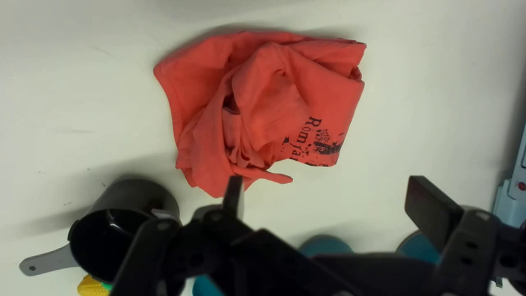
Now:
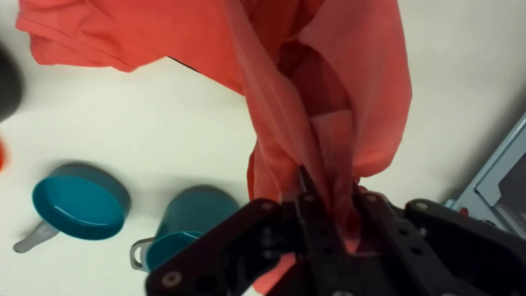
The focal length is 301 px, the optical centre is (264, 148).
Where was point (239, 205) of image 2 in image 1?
[345, 242]
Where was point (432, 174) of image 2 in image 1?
[483, 165]
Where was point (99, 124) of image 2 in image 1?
hidden
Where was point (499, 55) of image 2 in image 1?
[496, 71]
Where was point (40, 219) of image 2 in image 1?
out of view
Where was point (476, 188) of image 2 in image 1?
[522, 165]
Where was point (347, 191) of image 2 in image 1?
on the gripper
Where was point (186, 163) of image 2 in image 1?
[299, 222]
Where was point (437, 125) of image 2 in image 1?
[473, 130]
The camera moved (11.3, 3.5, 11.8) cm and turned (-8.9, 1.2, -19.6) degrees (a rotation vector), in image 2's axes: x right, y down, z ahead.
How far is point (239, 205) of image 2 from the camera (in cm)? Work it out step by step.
In image 1: (345, 242)
Lens distortion: small
With the camera's turn undone = (345, 242) rotated by (8.9, -1.2, 19.6) degrees = (308, 213)
Disparity in x = 308 − 239 = 69 px
Pixels from centre = 308 − 264 = 44 px
Depth = (focal length × move right − pixels from centre × move ahead) ÷ disparity = (301 × 11.3 − 44 × 11.8) ÷ 69 = (3401.3 − 519.2) ÷ 69 = 2882.1 ÷ 69 = 41.8 cm
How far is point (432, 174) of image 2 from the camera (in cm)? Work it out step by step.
In image 1: (483, 165)
Lens distortion: small
With the camera's turn undone = (483, 165) rotated by (8.9, -1.2, 19.6) degrees = (460, 189)
Disparity in x = 460 − 432 = 28 px
Pixels from centre = 460 − 264 = 196 px
Depth = (focal length × move right − pixels from centre × move ahead) ÷ disparity = (301 × 11.3 − 196 × 11.8) ÷ 28 = (3401.3 − 2312.8) ÷ 28 = 1088.5 ÷ 28 = 38.9 cm
